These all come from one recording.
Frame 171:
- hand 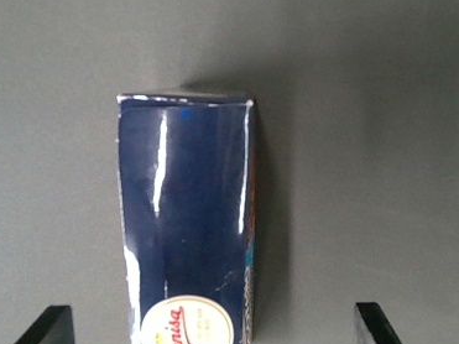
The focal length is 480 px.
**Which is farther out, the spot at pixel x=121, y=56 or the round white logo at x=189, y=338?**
Farther: the spot at pixel x=121, y=56

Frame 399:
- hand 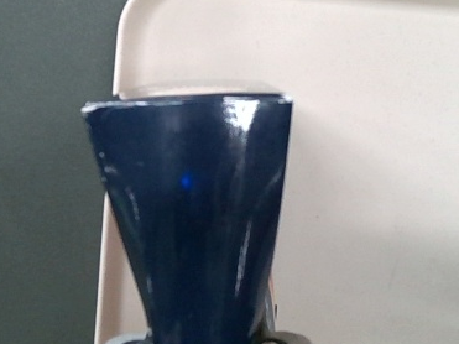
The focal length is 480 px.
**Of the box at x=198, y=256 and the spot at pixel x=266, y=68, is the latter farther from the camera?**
Yes.

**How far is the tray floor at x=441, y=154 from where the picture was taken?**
It's 22.5 cm away.

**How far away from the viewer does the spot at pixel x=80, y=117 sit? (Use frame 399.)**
23.9 cm.

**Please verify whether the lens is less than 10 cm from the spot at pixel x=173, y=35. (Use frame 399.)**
No.

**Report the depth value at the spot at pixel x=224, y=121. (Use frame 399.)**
I'd estimate 10.0 cm.

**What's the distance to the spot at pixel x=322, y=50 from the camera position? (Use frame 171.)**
That's 25.5 cm.

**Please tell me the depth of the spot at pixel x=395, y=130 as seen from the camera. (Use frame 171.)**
About 26.2 cm.

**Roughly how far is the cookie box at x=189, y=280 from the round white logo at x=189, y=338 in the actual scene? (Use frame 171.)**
Looks like 1.9 cm.

